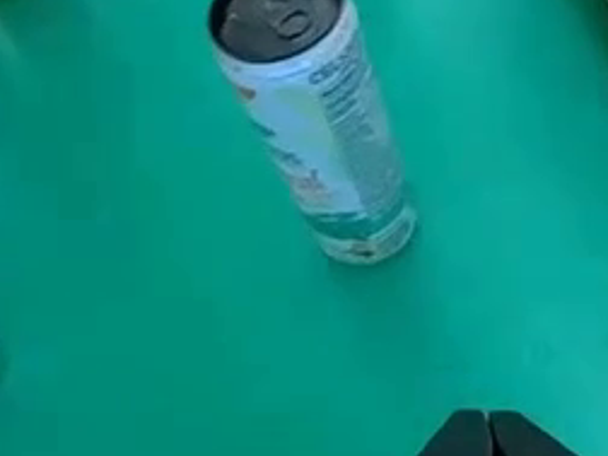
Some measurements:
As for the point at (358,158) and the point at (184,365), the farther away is the point at (184,365).
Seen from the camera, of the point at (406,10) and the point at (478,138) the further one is the point at (406,10).
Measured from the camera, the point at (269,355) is 0.409 meters away.
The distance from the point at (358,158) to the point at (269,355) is 0.123 meters.
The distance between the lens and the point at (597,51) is 0.453 meters.
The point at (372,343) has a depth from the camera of 0.394 meters.
